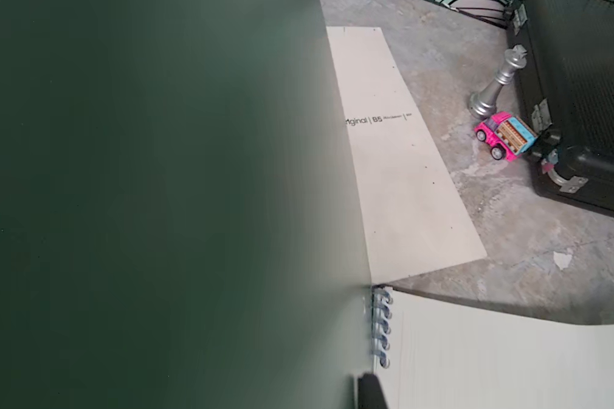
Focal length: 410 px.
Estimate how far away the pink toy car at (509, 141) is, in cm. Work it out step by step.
Physical span ≈ 4.3 cm
Edges: (490, 118), (521, 154)
Span in pixels = √((521 - 490)² + (154 - 118)²) = 48 px
Distance = focal length · physical span / span in pixels = 410 · 4.3 / 48 = 36.7 cm
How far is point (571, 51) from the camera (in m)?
0.43
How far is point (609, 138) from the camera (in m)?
0.36
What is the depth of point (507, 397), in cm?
27.5
